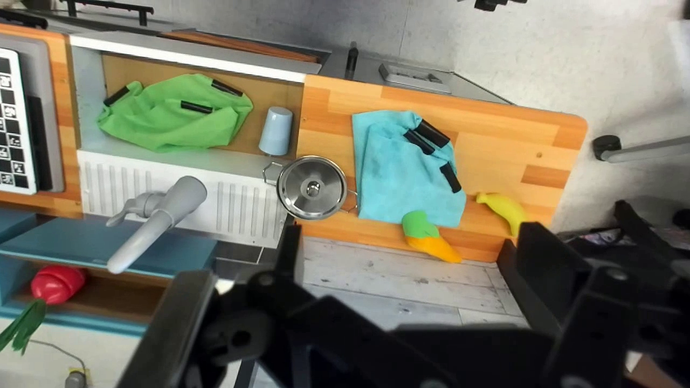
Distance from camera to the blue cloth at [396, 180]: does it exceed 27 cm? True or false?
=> true
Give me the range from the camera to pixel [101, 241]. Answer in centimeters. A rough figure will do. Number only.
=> 53
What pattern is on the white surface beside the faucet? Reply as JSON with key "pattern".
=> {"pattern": "parallel ridges"}
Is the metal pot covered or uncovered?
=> Covered with a lid
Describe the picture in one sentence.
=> A toy-like kitchen seen from above has a wooden counter, a sink area with a grey faucet, a metal pot, blue and green cloths, and toy food.
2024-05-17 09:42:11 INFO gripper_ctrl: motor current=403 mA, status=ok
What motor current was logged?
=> 403 mA
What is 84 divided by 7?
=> 84 divided by 7 is 12.
